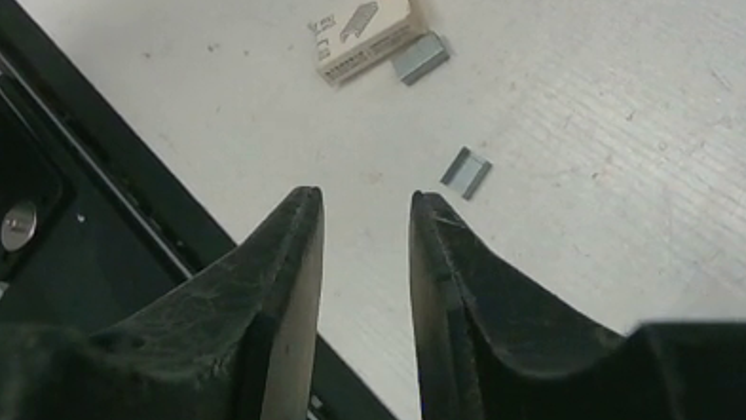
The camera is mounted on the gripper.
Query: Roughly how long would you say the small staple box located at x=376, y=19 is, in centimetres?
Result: 5.2
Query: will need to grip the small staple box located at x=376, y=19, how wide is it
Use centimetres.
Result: 3.3
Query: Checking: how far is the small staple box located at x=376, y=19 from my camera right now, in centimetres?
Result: 34.0
